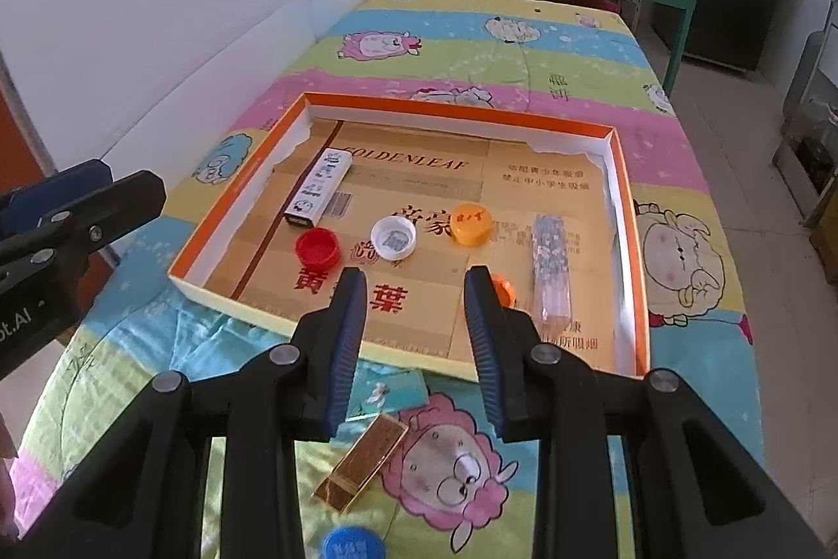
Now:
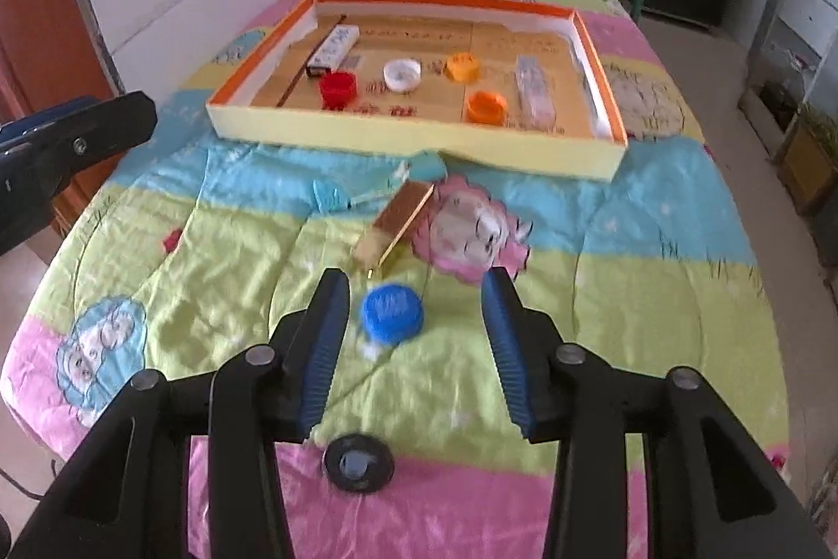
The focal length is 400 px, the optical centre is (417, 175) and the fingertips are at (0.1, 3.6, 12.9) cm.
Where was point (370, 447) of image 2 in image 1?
out of view
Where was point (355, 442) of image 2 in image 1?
out of view
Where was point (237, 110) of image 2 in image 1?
[195, 288]
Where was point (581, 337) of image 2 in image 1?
out of view
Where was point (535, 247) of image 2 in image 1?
[516, 490]
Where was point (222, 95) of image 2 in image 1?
[184, 261]
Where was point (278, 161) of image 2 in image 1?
[246, 348]
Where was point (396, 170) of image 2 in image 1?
[370, 394]
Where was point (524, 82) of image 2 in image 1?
[540, 260]
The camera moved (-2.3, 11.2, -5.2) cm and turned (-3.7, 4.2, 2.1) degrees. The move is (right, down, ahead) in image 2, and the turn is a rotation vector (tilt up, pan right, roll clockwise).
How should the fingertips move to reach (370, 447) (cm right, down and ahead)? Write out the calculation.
In image 1: out of view, so can't triangulate
Depth ≈ 13.8 cm
Right of the camera ≈ -2.0 cm
Down from the camera ≈ 11.4 cm
Offset = (right, down, depth) - fingertips = (-2.0, 11.4, 13.8) - (0.1, 3.6, 12.9) = (-2.1, 7.8, 0.9) cm
Between the fingers? no
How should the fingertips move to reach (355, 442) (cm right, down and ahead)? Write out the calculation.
In image 1: out of view, so can't triangulate
Depth ≈ 14.0 cm
Right of the camera ≈ -2.6 cm
Down from the camera ≈ 11.3 cm
Offset = (right, down, depth) - fingertips = (-2.6, 11.3, 14.0) - (0.1, 3.6, 12.9) = (-2.7, 7.7, 1.1) cm
Between the fingers? no
